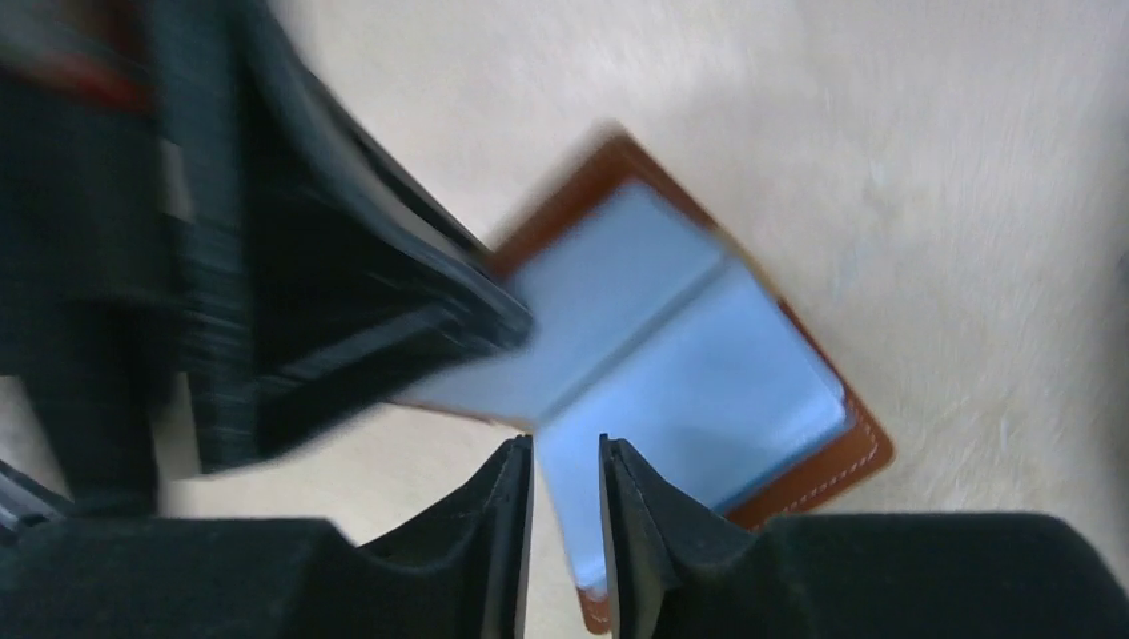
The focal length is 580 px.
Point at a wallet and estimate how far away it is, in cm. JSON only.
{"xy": [671, 360], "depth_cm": 18.4}
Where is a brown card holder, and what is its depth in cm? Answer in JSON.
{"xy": [848, 459], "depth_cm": 14.2}
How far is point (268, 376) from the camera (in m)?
0.109
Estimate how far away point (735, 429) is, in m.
0.162
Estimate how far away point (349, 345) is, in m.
0.121
